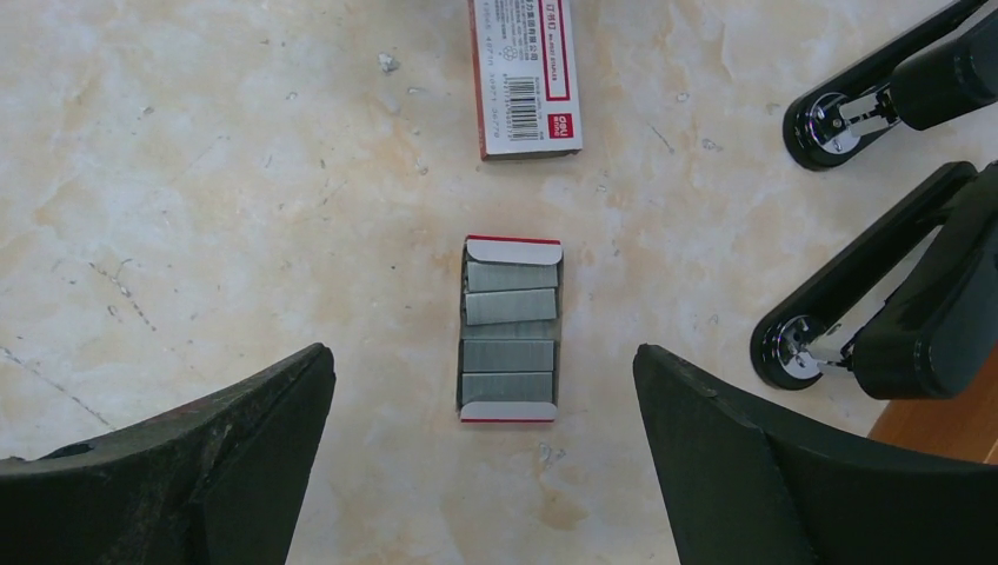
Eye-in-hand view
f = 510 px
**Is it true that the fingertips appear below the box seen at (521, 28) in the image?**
Yep.

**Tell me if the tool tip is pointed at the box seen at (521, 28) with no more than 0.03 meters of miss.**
Nope

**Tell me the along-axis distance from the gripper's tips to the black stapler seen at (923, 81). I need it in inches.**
Around 4 inches forward.

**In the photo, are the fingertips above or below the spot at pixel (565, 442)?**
The fingertips appear above the spot at pixel (565, 442) in the photo.

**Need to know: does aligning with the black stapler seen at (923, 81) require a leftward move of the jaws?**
Nope

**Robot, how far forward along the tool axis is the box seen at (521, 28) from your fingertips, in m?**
0.13 meters along the approach axis.

